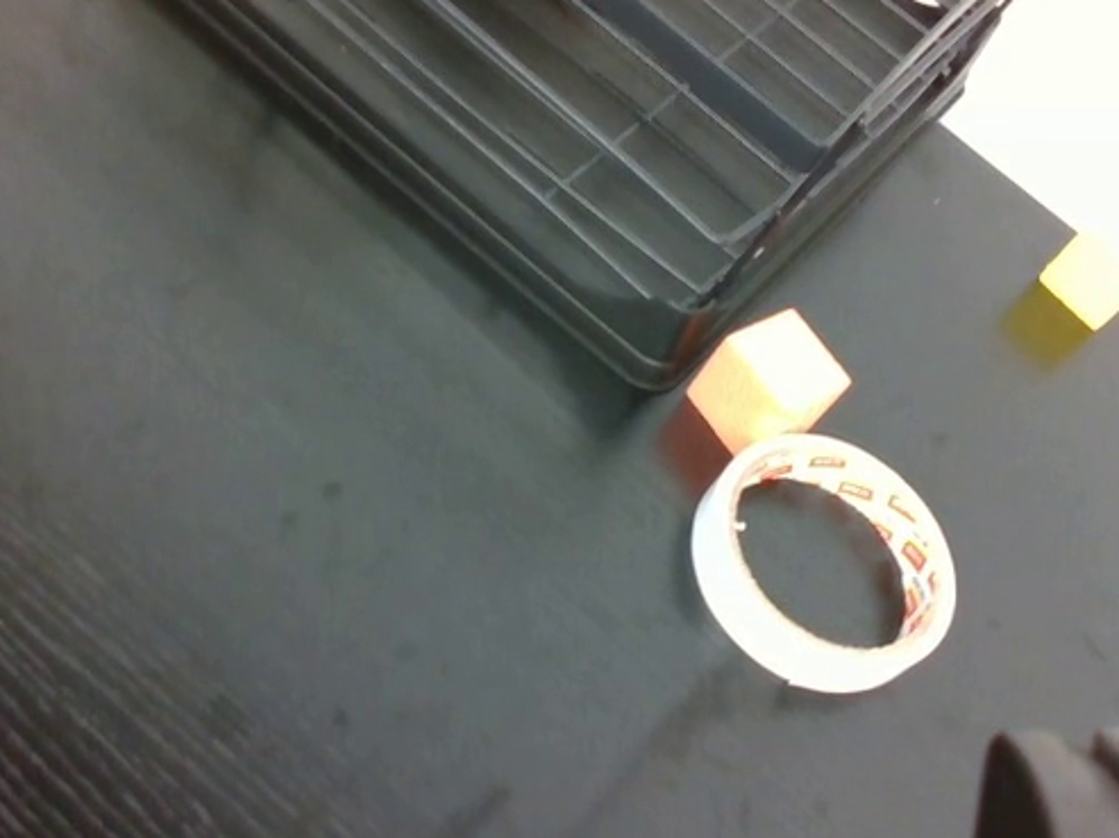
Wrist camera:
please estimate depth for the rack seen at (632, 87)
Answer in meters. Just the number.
0.59

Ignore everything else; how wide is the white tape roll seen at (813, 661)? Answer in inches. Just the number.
4

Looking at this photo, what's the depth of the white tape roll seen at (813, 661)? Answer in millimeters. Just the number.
470

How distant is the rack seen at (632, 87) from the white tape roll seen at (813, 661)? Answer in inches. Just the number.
10

